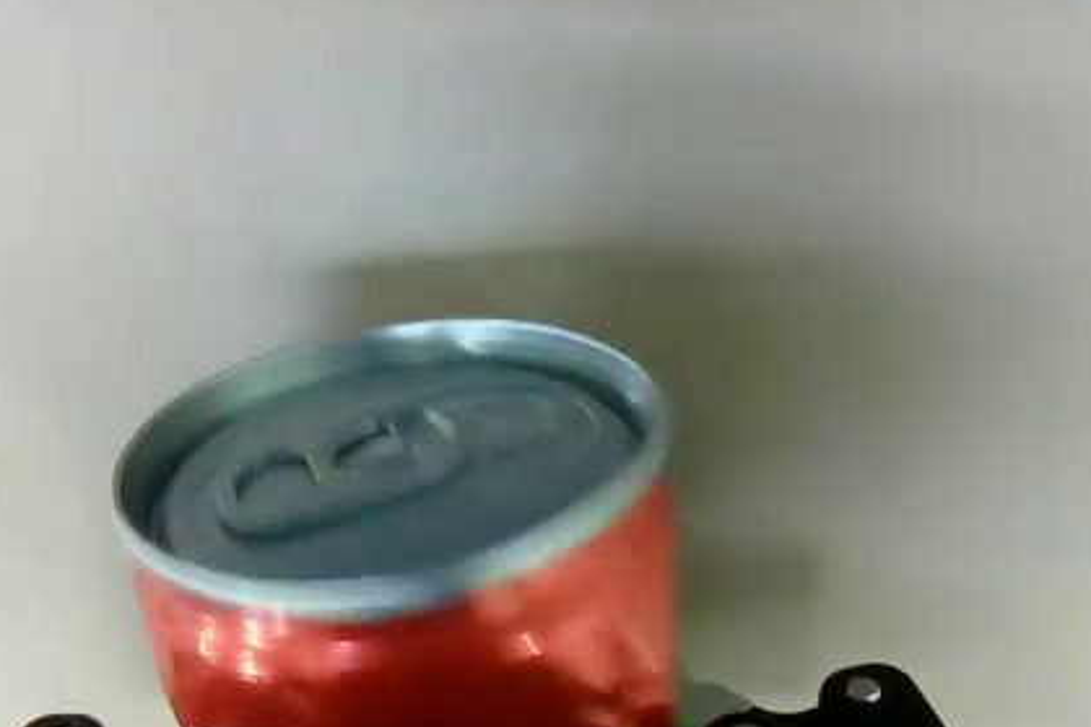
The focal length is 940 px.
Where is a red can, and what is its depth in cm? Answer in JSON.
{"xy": [401, 533], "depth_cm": 9.4}
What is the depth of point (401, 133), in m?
0.113
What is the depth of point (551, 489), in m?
0.096
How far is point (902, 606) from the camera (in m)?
0.130
